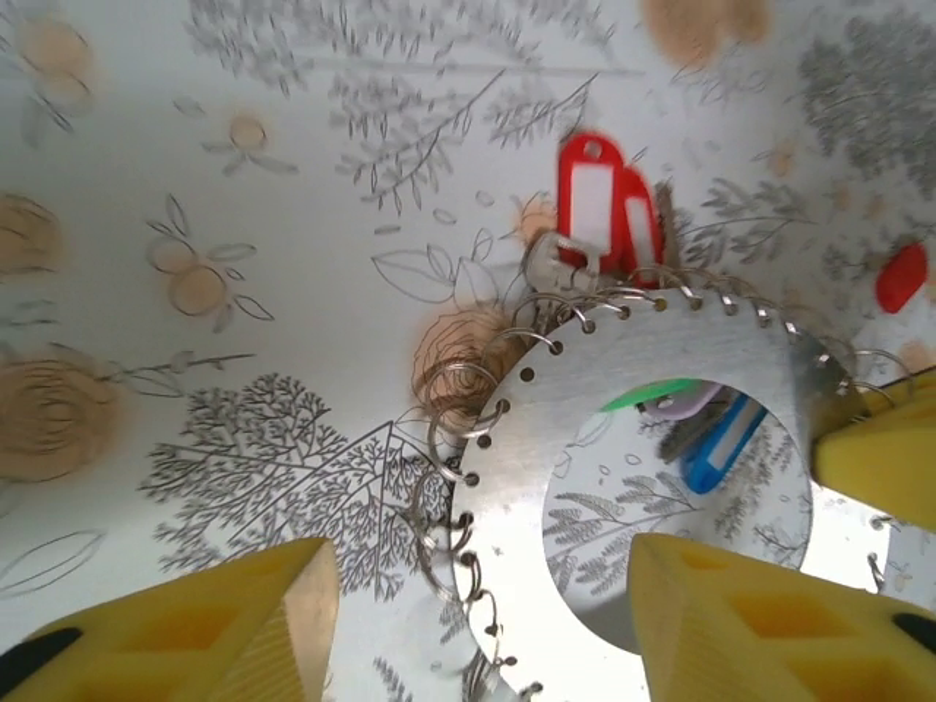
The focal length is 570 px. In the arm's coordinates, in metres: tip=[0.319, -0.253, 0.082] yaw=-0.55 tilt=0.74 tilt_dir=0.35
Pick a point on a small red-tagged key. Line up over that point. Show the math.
Small red-tagged key: at (606, 201)
Going straight down, the gripper lands at: (358, 504)
Offset right in the image ≈ 0.088 m
Offset up in the image ≈ 0.097 m
Image right, in the arm's axes = (cos(yaw), sin(yaw)) = (cos(-0.55), sin(-0.55)) = (0.853, -0.523)
Image up, in the arm's axes = (-sin(yaw), cos(yaw)) = (0.523, 0.853)
Move = offset right × image right + offset up × image up = 0.088 × (0.853, -0.523) + 0.097 × (0.523, 0.853) = (0.126, 0.037) m
Target = tip + move = (0.319, -0.253) + (0.126, 0.037) = (0.445, -0.216) m
Distance to move = √(0.126² + 0.037²) = 0.131 m
Already lined up (within 0.02 m)? 0.131 ≥ 0.02, so no
